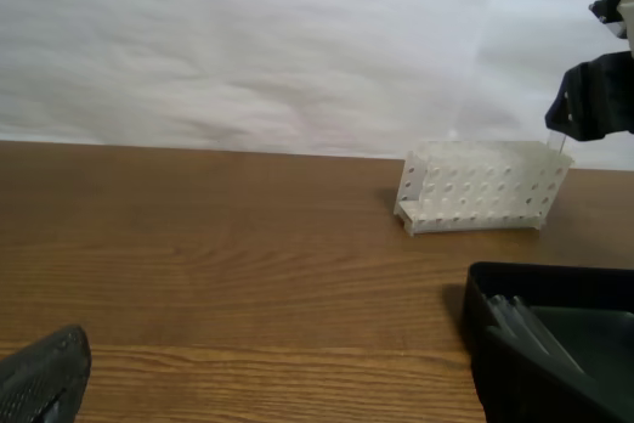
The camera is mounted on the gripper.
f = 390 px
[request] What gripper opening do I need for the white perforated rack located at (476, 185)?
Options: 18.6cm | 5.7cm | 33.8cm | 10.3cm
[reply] 10.3cm
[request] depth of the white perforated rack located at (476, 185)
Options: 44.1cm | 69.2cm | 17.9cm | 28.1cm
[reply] 44.1cm
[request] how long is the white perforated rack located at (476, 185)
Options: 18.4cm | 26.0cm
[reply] 18.4cm
